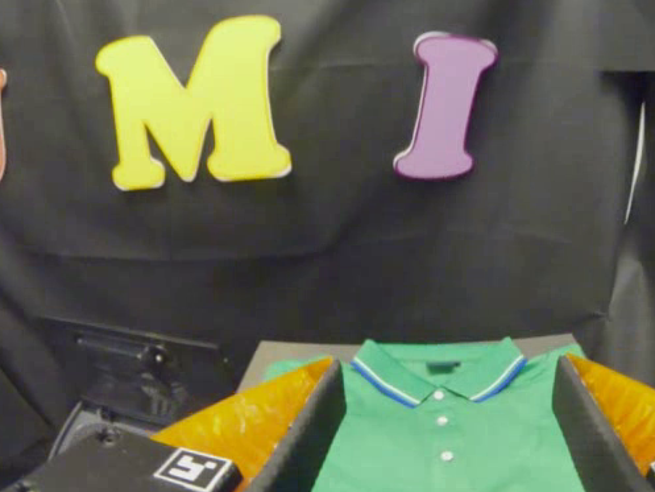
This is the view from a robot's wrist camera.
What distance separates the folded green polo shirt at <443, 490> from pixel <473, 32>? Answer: ~28.1 in.
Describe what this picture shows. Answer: A gripper with orange and black fingers is in front of a green collared shirt, with colourful letters on a black cloth backdrop behind it.
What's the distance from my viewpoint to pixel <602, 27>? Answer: ~19.5 in.
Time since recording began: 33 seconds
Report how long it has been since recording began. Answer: It has been 33 seconds since recording began.
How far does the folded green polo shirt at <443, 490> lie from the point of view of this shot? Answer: ~10.5 in.
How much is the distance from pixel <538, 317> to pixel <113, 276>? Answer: ~35.9 in.
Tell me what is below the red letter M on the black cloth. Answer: The letter M is yellow, not red, and below it is more of the black cloth.
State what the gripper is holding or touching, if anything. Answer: Nothing clearly held; its fingers are open
